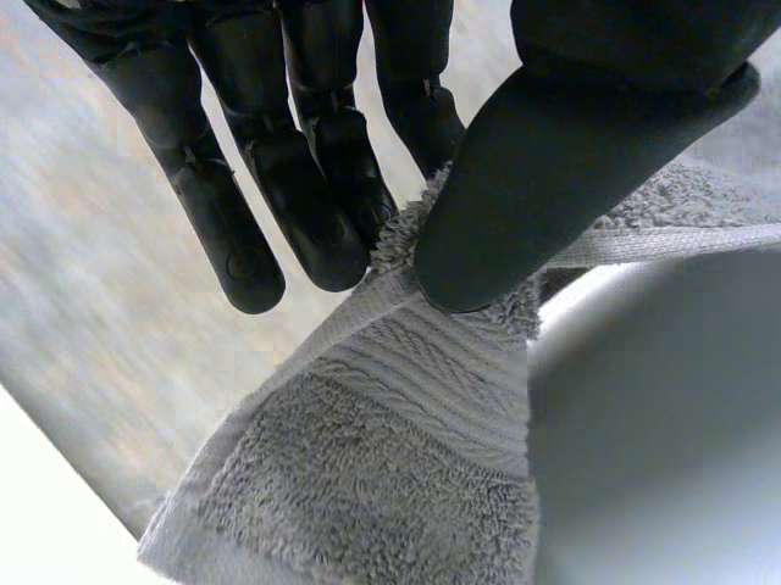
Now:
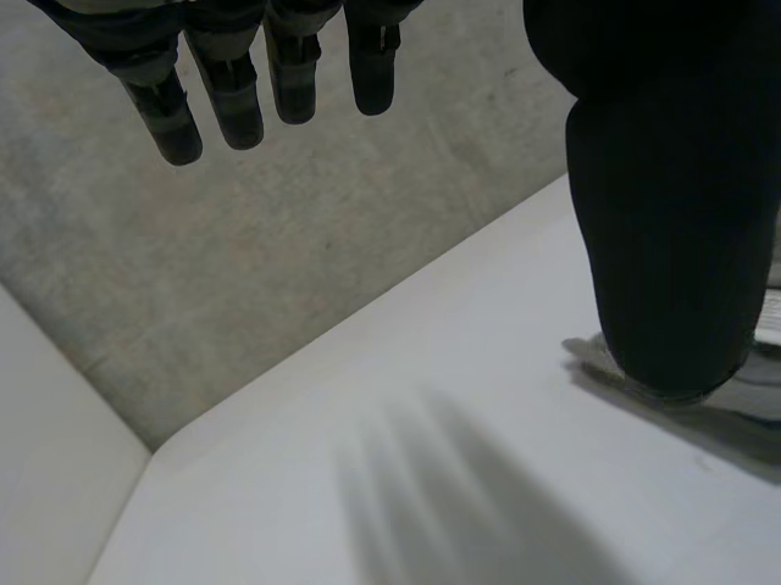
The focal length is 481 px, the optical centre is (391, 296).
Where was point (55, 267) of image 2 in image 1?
[63, 363]
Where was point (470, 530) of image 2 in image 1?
out of view
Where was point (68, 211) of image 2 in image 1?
[80, 303]
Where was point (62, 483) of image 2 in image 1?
out of view
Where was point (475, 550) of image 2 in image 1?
out of view
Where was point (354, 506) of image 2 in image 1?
out of view
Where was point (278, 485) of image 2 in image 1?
out of view
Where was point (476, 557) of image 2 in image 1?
out of view
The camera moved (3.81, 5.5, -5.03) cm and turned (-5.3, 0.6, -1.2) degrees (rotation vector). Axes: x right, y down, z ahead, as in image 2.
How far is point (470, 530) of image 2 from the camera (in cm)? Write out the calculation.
In image 1: out of view, so can't triangulate
Depth by eye: about 23.4 cm
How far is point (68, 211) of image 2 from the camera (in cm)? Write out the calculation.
In image 1: (80, 303)
Lens distortion: small
With the camera's turn undone = (80, 303) rotated by (5.3, -0.6, 1.2) degrees = (72, 252)
Shift in y = 252 - 211 = 41 px
Pixels from centre = 252 - 296 = -44 px
Depth = (focal length * move down - pixels from centre * move ahead) / shift = (481 * 5.5 - (-44) * (-5.03)) / 41 = (2645.5 - 221.32) / 41 = 2424.18 / 41 = 59.1 cm
